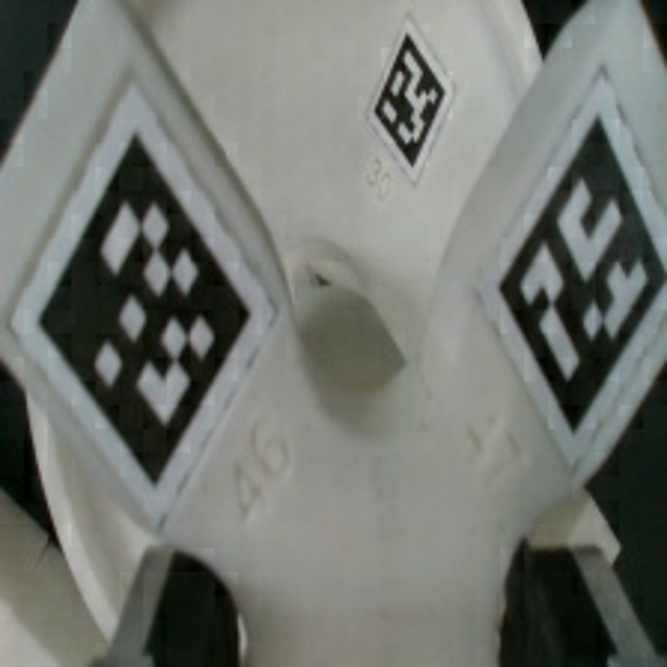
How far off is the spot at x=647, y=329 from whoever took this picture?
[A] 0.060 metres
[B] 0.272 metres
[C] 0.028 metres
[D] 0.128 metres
[A]
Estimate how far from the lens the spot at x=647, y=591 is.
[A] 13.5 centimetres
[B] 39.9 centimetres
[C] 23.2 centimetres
[C]
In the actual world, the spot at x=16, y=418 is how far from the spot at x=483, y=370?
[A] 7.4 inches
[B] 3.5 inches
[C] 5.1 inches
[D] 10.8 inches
[A]
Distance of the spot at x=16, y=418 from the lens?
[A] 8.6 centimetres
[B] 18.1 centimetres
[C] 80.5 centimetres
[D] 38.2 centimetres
[B]
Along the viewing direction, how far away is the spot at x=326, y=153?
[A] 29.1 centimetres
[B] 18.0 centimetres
[B]
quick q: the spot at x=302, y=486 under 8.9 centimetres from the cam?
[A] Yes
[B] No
[A]
